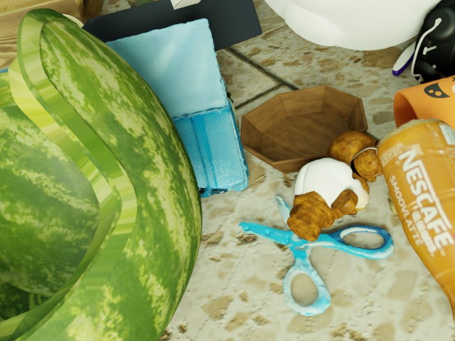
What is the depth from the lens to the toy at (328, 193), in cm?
52.4
